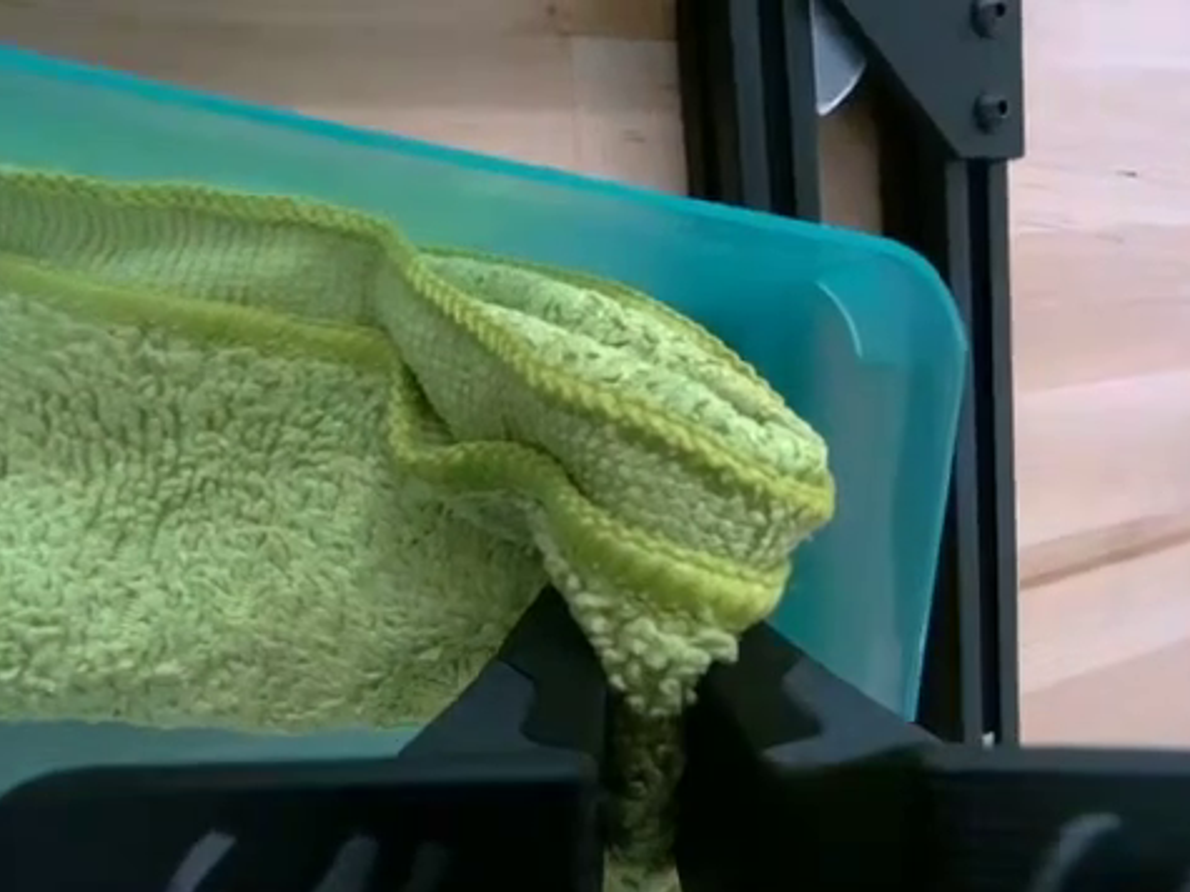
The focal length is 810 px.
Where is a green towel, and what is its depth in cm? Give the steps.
Pixel: (191, 449)
Opposite edges: (245, 728), (295, 202)
Apparent size = √((295 - 245)² + (728 - 202)²) = 528 px
Real size ≈ 7.0 cm
Distance = focal length · real size / apparent size = 810 · 7.0 / 528 = 10.7 cm
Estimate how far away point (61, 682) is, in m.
0.101
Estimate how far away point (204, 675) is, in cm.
10.5
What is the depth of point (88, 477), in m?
0.104
